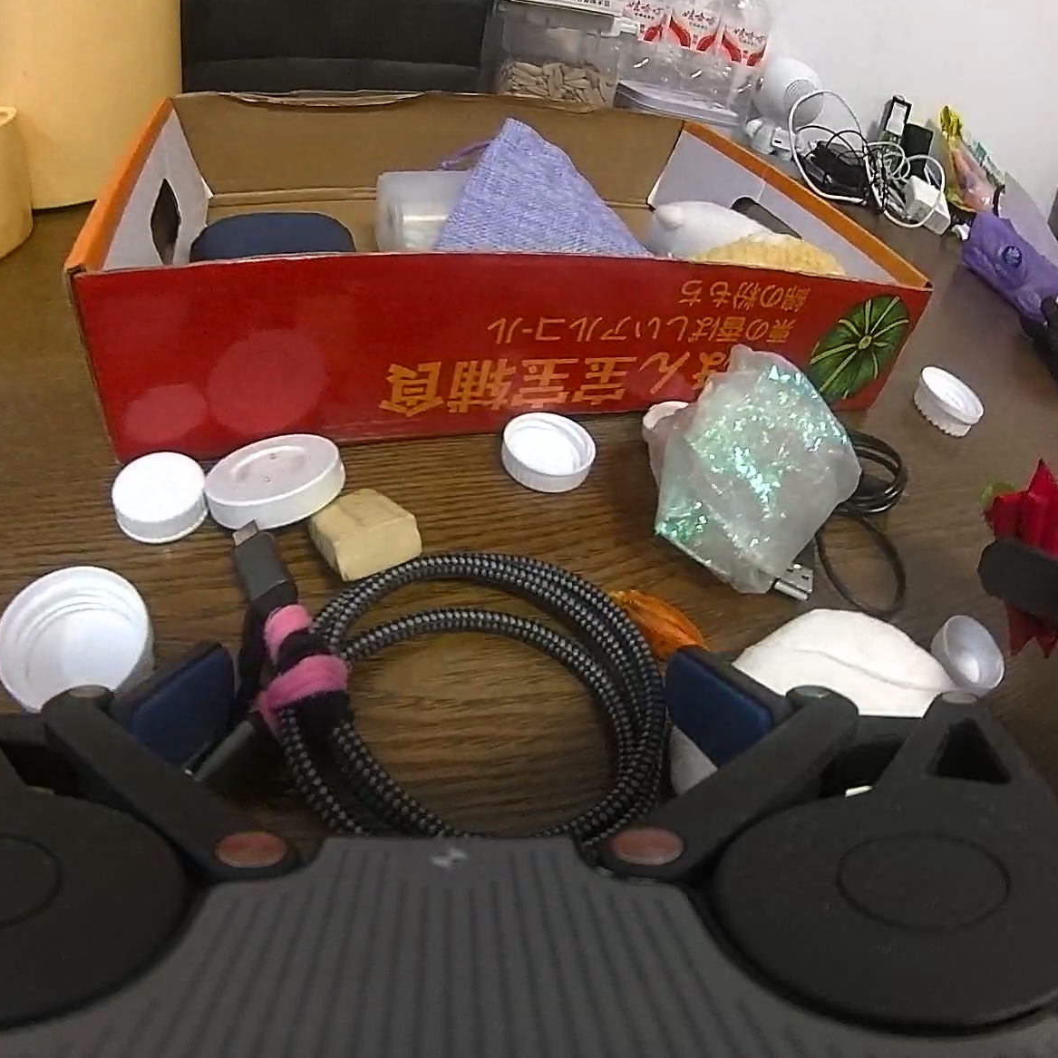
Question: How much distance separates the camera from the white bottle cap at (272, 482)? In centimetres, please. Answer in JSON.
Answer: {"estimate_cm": 18.1}

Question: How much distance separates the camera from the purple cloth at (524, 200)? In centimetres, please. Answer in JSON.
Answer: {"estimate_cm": 27.8}

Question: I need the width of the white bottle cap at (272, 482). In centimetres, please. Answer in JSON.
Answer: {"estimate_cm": 3.9}

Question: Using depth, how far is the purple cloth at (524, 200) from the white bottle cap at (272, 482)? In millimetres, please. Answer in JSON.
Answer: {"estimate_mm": 177}

